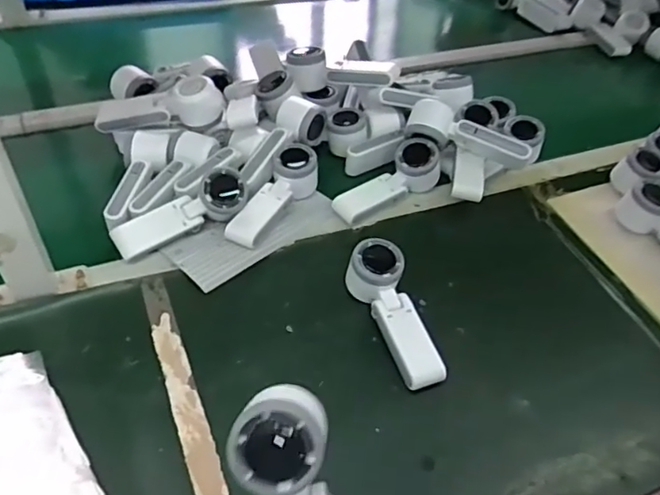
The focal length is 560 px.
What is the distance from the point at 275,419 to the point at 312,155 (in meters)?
0.453

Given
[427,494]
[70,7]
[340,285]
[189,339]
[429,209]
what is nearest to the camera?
[427,494]

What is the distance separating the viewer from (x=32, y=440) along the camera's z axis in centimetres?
44.9

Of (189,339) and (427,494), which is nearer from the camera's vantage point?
(427,494)

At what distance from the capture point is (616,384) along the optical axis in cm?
59.1

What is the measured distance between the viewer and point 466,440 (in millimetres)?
531

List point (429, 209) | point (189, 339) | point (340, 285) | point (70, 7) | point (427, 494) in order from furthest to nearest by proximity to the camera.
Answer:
1. point (70, 7)
2. point (429, 209)
3. point (340, 285)
4. point (189, 339)
5. point (427, 494)

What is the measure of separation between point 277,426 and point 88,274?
379 mm

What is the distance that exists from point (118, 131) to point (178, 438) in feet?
1.443

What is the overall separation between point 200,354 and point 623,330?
0.463 meters

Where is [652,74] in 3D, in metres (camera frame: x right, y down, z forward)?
(0.654, -0.350, 1.146)

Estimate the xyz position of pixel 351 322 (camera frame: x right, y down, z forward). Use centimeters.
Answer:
(2.4, 8.3, 62.3)

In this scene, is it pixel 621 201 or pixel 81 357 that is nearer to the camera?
pixel 81 357

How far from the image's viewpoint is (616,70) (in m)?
1.183

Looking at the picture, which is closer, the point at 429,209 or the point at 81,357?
the point at 81,357

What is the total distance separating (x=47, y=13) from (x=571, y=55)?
3.436ft

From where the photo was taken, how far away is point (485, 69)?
4.340ft

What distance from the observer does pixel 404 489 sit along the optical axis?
536mm

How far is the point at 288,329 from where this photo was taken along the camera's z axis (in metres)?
0.608

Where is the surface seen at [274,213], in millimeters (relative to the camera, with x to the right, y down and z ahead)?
(-69, -41, 695)

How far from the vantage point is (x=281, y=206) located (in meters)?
0.705

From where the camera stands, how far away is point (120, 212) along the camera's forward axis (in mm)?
659

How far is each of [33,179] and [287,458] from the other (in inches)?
38.87
